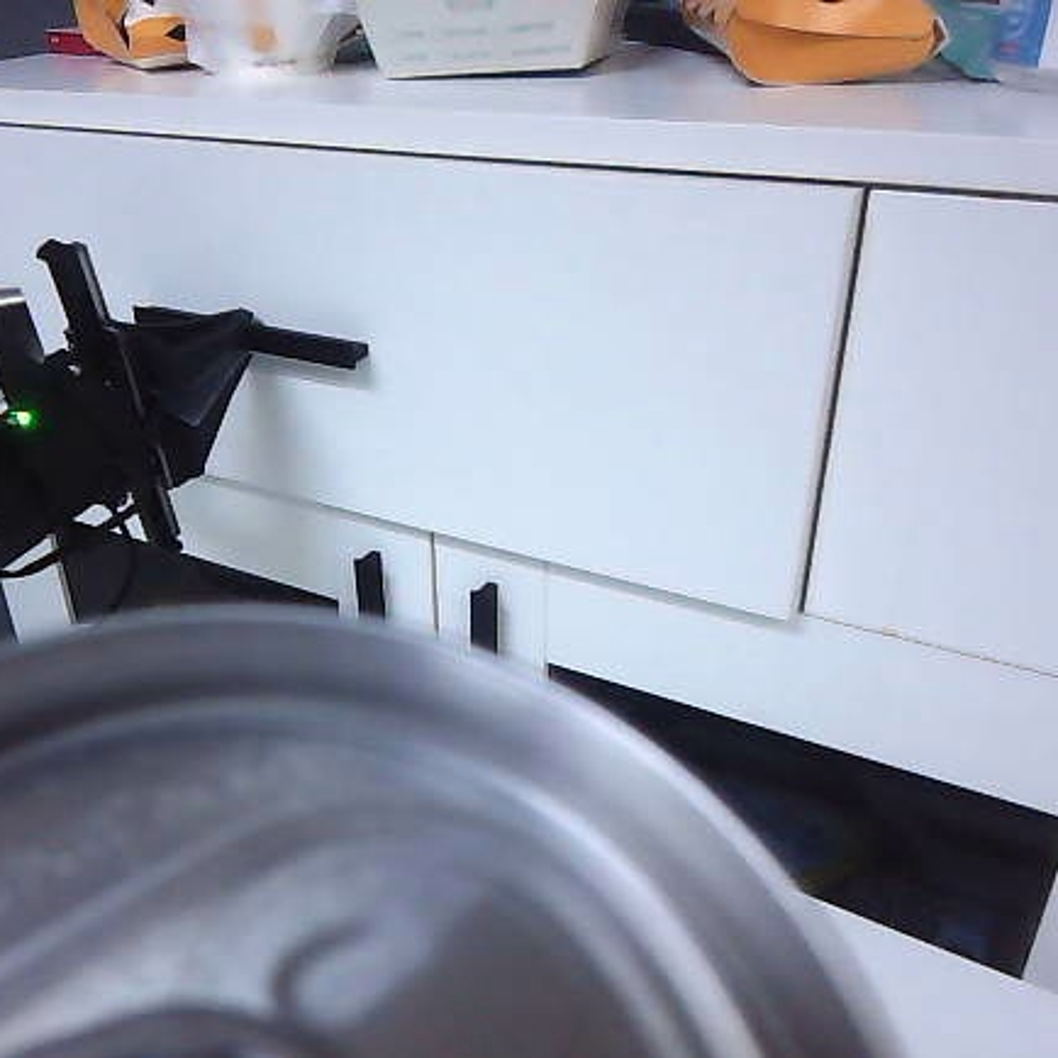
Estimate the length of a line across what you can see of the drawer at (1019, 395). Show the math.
Actual size ~ 18.6 cm
Opposite edges: (1000, 658), (1033, 203)
Apparent size = sqrt((1033 - 1000)**2 + (658 - 203)**2) = 456 px
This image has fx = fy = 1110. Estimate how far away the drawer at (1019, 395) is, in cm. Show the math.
Distance from the camera = focal length * actual size / apparent size = 1110 * 18.6 / 456 = 45.3 cm
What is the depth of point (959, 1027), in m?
0.456
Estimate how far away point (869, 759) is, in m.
0.530
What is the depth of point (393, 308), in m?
0.551
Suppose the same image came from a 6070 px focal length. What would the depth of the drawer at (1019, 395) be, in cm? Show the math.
Distance from the camera = focal length * actual size / apparent size = 6070 * 18.6 / 456 = 247.6 cm
